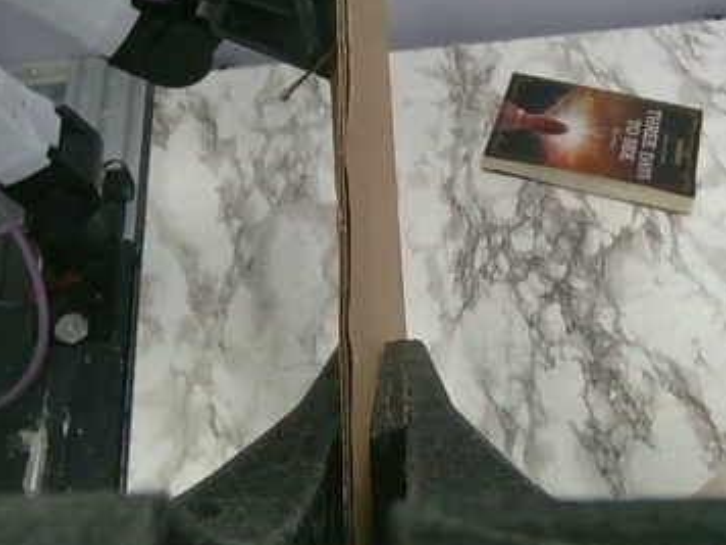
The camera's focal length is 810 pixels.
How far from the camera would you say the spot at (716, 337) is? 68.3 centimetres.
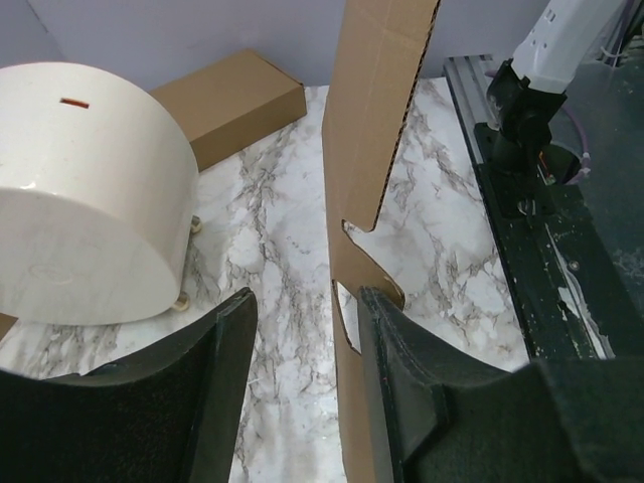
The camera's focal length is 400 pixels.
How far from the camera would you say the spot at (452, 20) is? 71.4 centimetres.
